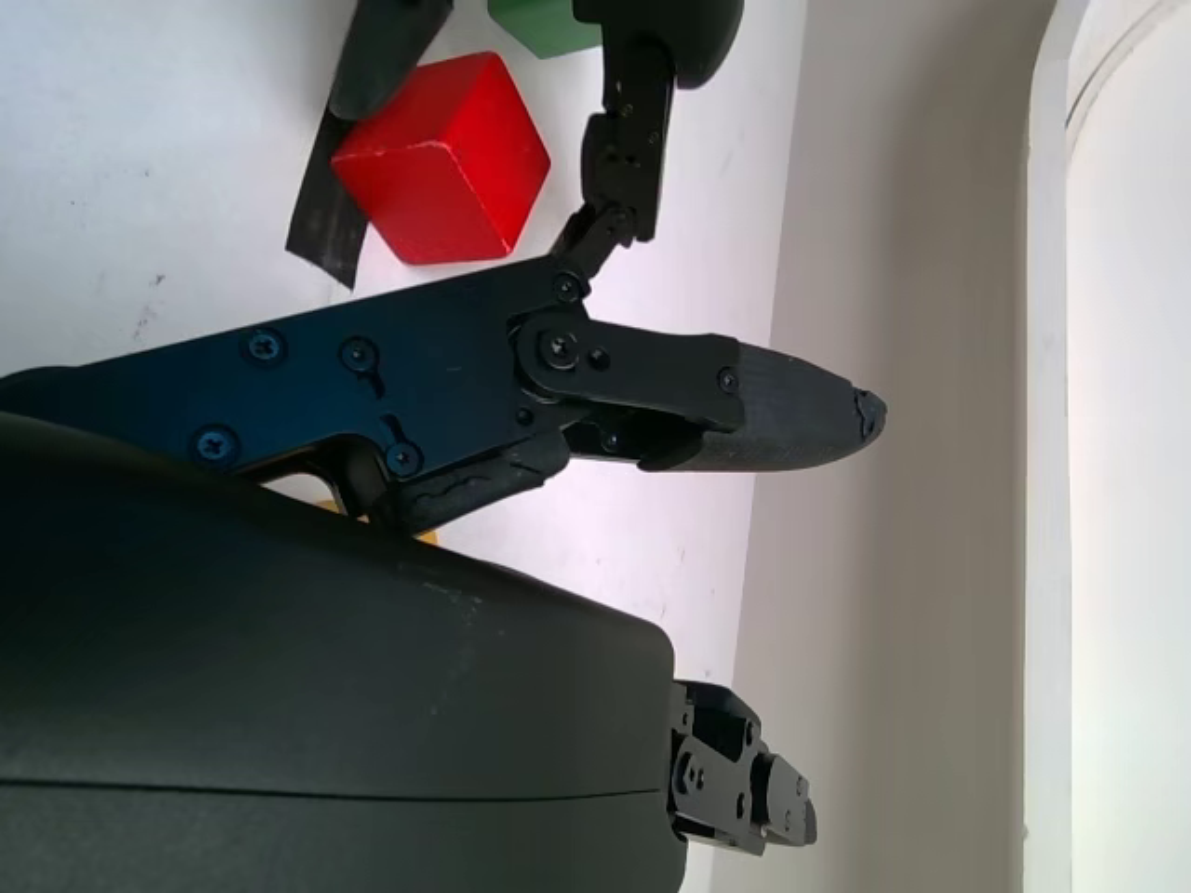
If the screen darkens row by row starting at the bottom, which of the red block at (x=443, y=172) or the green block at (x=555, y=36) goes dark first?
(A) the red block (B) the green block
Answer:
(A) the red block
Dragging both straight at the camera, does the green block at (x=555, y=36) reach it before the red block at (x=443, y=172)?
(A) yes (B) no
Answer:
(B) no
With pixel rows counted downward from the top edge, which has the larger row number, the red block at (x=443, y=172) or the green block at (x=555, y=36)?
(A) the red block (B) the green block
Answer:
(A) the red block
